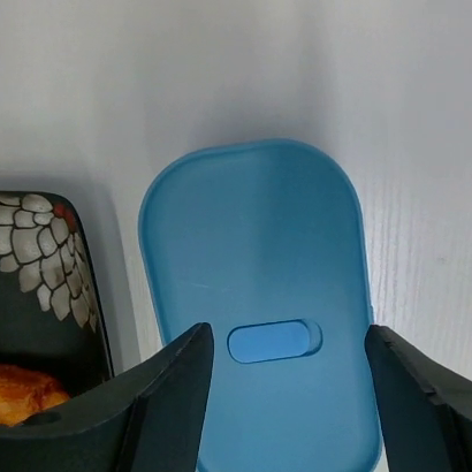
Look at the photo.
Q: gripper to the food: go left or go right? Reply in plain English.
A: Left, that's it.
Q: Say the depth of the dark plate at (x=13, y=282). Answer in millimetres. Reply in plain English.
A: Looks like 249 mm.
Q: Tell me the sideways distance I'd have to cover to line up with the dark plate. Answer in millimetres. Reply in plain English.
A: About 159 mm to the left, I think.
